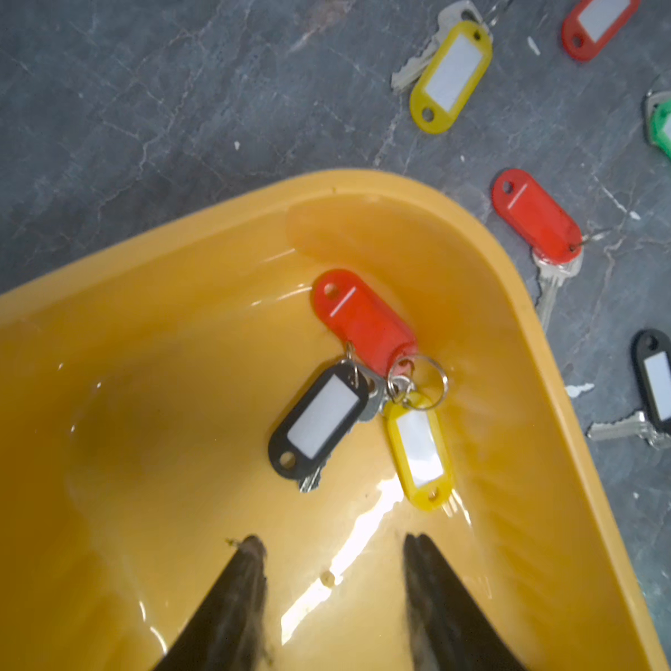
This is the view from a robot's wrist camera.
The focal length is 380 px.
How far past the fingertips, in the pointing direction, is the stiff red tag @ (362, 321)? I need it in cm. 7.5 cm
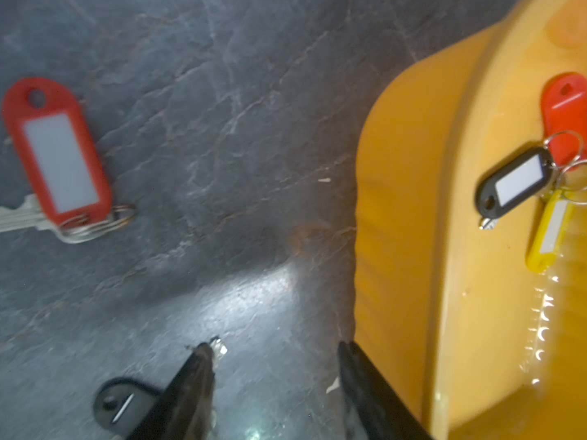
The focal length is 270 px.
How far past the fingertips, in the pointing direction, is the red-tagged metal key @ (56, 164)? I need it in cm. 2.6 cm
